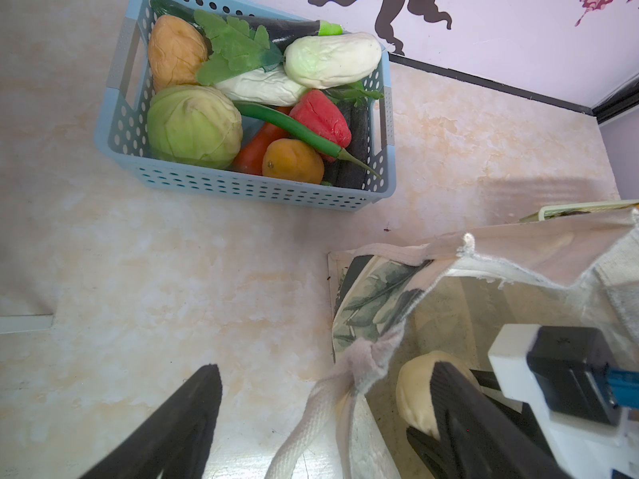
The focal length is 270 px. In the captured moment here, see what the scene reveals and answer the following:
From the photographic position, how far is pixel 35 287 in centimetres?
26.8

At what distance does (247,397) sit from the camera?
297 mm

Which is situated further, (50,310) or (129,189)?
(129,189)

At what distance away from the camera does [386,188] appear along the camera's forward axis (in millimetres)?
307

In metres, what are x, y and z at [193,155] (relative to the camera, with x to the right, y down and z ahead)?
(-0.124, -0.078, 0.264)

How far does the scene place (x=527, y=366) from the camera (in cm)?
13.6

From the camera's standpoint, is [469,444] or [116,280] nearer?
[469,444]

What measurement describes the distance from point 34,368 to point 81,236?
119 millimetres

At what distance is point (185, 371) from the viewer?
28.7 cm

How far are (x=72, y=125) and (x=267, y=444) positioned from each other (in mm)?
395

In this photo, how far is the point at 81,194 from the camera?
0.294 m

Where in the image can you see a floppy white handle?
(317, 418)

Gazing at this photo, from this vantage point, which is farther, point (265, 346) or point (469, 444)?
point (265, 346)

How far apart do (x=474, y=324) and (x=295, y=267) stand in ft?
0.708

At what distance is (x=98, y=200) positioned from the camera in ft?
0.974

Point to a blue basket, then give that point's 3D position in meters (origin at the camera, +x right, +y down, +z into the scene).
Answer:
[251, 191], at (-0.077, -0.052, 0.304)

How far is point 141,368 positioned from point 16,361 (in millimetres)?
102

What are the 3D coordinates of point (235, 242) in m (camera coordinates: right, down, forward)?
(-0.101, 0.003, 0.327)

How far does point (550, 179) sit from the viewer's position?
1.664ft
